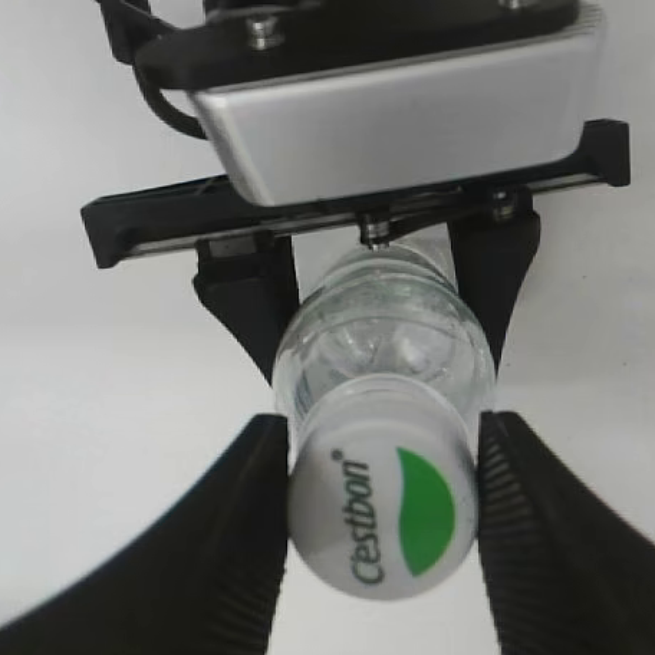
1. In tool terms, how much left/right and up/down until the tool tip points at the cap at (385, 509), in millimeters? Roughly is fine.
0 left and 1 down
